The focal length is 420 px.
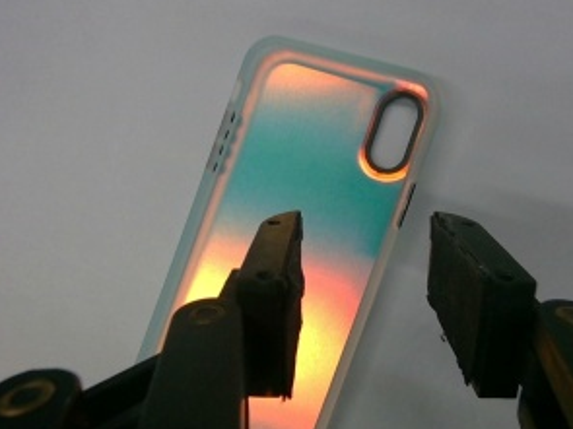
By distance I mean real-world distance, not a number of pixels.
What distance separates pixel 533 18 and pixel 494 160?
0.050m

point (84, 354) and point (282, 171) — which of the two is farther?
point (84, 354)

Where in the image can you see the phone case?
[309, 228]

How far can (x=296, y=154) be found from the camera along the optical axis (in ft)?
0.513

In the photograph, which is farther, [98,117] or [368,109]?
[98,117]

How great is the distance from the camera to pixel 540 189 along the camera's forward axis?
0.426 feet

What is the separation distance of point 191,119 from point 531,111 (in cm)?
12.4

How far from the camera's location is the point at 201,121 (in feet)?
0.556

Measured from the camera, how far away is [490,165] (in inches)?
5.32

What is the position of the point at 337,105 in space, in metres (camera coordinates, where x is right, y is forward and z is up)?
(0.019, 0.153, 0.040)

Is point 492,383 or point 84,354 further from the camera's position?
point 84,354

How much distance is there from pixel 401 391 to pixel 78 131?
0.541 ft

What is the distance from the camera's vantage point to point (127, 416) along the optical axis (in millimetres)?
64

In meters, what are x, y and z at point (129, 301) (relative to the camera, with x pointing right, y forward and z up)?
(-0.062, 0.174, -0.035)

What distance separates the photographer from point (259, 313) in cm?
7.3

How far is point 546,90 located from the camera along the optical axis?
0.430ft

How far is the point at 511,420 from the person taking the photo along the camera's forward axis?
0.128 metres

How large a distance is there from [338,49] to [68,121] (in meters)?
0.118
